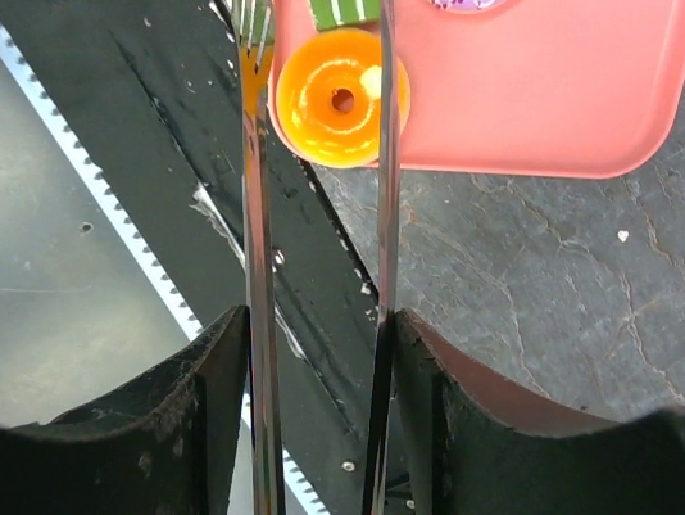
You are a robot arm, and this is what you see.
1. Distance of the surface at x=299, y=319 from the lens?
The surface at x=299, y=319 sits about 336 millimetres away.
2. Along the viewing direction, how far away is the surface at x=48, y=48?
Depth: 284 millimetres.
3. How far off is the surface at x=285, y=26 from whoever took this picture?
Approximately 275 millimetres.
